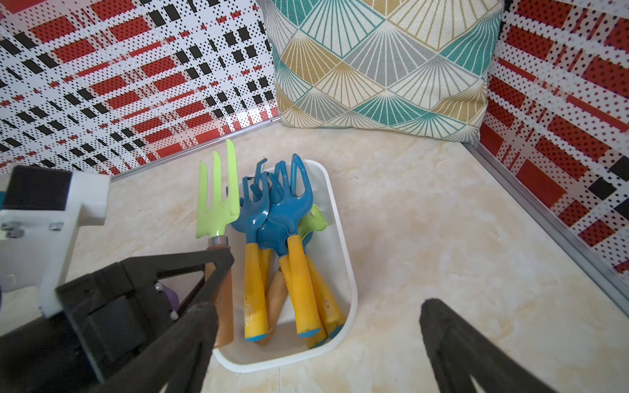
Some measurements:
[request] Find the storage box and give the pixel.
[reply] x=340, y=245
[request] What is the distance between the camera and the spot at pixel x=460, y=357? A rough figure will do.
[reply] About 7 cm.
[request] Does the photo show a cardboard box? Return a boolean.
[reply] False
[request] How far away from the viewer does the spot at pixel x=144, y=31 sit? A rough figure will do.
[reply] About 43 cm.
